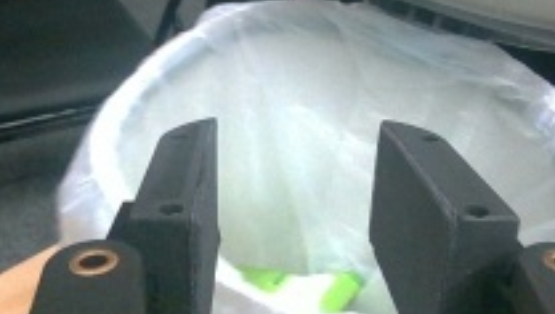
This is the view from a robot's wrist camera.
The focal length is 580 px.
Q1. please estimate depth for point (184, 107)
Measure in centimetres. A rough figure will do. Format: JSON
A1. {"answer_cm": 28}

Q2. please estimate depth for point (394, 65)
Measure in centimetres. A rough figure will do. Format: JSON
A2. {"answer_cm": 32}

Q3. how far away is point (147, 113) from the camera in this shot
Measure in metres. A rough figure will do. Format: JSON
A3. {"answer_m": 0.24}

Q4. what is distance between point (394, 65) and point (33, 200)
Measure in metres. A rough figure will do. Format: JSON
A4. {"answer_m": 1.15}

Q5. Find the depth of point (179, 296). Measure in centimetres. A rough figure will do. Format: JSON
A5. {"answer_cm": 8}

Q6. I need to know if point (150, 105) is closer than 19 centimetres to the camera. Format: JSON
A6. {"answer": false}

